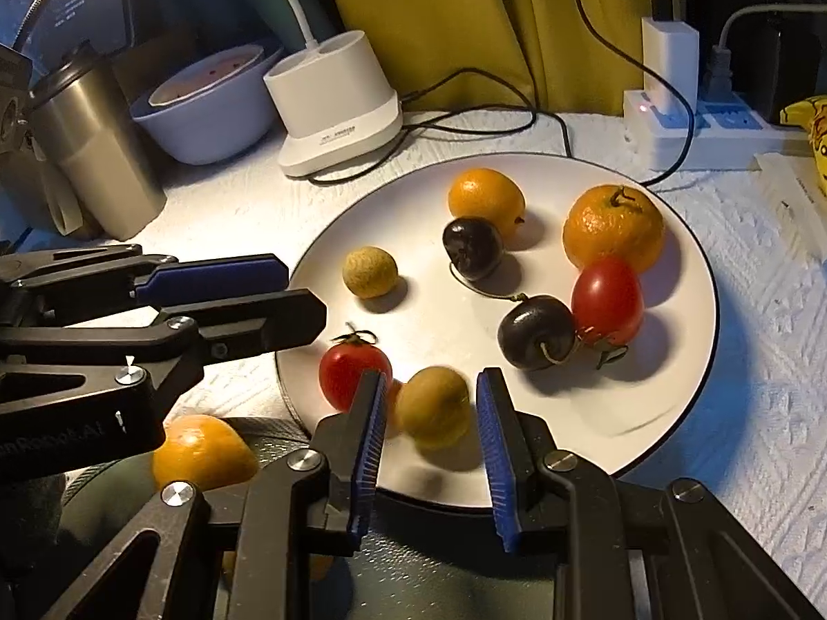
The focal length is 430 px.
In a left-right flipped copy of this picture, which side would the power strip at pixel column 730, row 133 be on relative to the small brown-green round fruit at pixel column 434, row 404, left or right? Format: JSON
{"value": "left"}
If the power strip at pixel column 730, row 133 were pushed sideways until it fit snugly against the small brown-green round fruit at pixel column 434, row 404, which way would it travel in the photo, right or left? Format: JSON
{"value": "left"}
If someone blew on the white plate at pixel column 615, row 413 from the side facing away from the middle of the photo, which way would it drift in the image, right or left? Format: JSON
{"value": "left"}
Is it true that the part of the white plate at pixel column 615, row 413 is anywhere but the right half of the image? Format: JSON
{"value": "no"}
